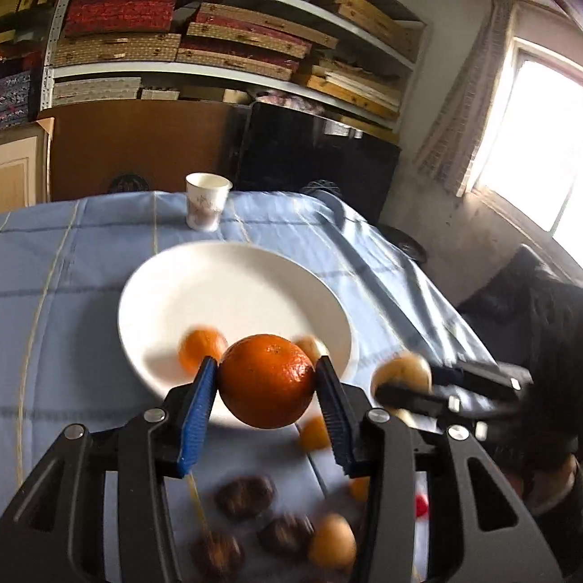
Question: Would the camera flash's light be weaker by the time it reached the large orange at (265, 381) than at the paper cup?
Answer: no

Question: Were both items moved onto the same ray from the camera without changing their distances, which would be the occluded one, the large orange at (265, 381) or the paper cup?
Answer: the paper cup

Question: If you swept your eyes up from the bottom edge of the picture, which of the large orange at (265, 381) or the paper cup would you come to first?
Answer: the large orange

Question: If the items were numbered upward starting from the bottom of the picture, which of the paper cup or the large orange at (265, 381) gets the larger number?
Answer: the paper cup

